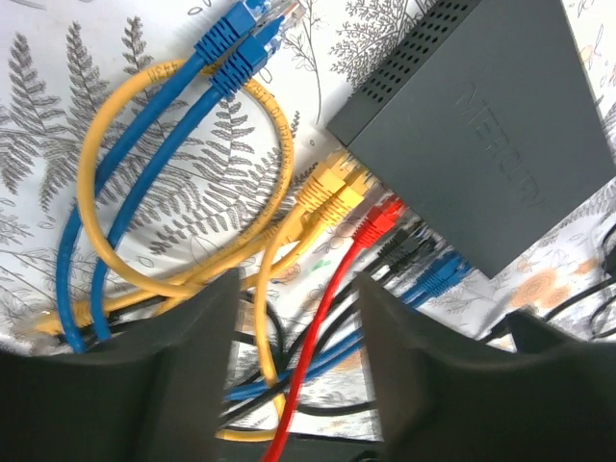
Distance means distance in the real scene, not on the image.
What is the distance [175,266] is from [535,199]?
205mm

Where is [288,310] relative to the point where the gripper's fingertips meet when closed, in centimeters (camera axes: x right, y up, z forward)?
(-0.7, -3.1, 9.7)

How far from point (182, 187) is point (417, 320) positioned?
0.406ft

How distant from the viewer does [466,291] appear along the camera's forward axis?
295mm

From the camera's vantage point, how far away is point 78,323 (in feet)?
0.62

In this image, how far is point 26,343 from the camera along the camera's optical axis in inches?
7.77

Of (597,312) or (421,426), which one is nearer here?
(421,426)

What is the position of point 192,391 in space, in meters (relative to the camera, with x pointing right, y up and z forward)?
(-0.024, -0.034, 0.082)

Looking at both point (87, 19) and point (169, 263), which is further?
point (169, 263)

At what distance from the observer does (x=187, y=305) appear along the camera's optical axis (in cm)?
10.4

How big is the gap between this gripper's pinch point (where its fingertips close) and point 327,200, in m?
0.05

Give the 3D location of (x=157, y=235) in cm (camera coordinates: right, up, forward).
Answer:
(-7.0, 0.0, 18.5)

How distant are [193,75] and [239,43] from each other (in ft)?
0.07

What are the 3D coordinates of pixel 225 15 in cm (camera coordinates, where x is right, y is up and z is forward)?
(-2.6, 7.5, 12.8)

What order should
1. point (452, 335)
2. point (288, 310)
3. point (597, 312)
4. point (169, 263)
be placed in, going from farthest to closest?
point (597, 312) > point (288, 310) > point (169, 263) > point (452, 335)

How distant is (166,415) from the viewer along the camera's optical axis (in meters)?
0.07

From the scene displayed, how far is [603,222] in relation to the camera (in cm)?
29.7

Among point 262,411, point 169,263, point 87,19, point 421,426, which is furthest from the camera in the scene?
point 262,411

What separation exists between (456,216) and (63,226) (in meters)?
0.19

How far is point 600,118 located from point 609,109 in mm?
47

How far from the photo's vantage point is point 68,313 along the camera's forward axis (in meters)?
0.18

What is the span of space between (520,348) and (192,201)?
23.0 cm

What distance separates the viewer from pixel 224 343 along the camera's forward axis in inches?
4.46

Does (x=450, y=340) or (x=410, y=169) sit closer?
(x=450, y=340)

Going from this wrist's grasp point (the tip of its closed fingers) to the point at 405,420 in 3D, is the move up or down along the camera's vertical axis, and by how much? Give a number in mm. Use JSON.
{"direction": "down", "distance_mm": 18}

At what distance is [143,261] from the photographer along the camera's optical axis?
0.19m

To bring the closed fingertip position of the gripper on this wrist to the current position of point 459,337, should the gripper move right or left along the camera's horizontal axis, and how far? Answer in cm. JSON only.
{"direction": "right", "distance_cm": 3.7}
